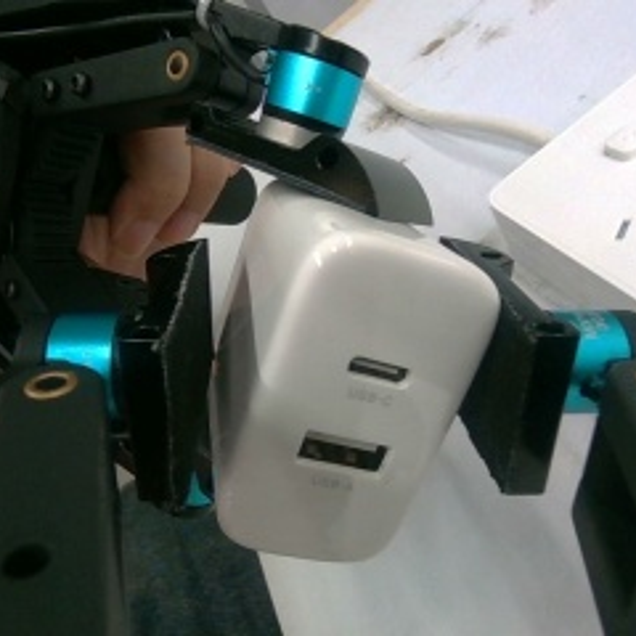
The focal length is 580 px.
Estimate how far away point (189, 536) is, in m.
0.342
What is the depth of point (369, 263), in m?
0.084
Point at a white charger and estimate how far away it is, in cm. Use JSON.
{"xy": [361, 311], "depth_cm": 8.6}
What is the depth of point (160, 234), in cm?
19.4
